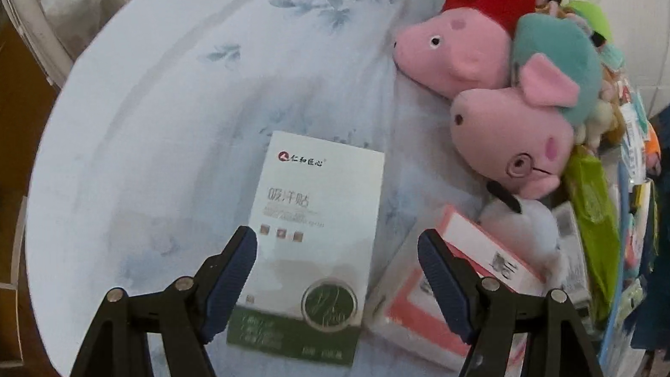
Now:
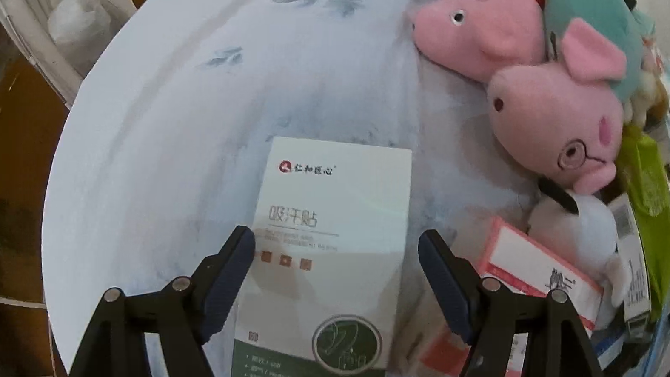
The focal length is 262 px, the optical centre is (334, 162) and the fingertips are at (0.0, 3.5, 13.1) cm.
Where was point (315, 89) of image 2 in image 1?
[305, 91]
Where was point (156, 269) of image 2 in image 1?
[152, 241]
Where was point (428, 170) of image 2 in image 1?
[395, 168]
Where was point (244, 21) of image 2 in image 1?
[243, 20]
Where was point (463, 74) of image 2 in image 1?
[432, 89]
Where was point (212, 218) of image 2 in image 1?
[209, 198]
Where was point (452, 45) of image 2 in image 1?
[426, 65]
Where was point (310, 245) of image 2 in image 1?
[302, 221]
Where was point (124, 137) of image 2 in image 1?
[122, 119]
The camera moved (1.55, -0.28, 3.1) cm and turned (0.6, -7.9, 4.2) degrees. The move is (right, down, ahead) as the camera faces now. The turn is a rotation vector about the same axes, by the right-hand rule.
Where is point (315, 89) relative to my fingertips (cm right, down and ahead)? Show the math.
In image 1: (305, 91)
Lens distortion: small
Without the rotation = (305, 91) rotated by (-0.6, 7.9, -4.2) degrees = (336, 95)
Disparity in x = 336 - 315 = 21 px
Pixels from centre = 336 - 334 = 2 px
Depth = (focal length × move right - pixels from centre × move ahead) / disparity = (262 × 1.55 - 2 × 3.1) / 21 = (406.1 - 6.2) / 21 = 399.9 / 21 = 19.0 cm
Right of the camera ≈ -1.4 cm
Down from the camera ≈ -5.5 cm
Offset = (right, down, depth) - fingertips = (-1.4, -5.5, 19.0) - (0.0, 3.5, 13.1) = (-1.4, -9.0, 5.9) cm
Between the fingers? no
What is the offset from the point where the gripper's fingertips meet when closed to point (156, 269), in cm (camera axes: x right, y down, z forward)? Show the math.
In image 1: (152, 241)
Lens distortion: too large to triangulate
Depth ≈ 14.2 cm
Right of the camera ≈ -12.6 cm
Down from the camera ≈ 7.6 cm
Offset = (right, down, depth) - fingertips = (-12.6, 7.6, 14.2) - (0.0, 3.5, 13.1) = (-12.6, 4.1, 1.1) cm
Between the fingers? no
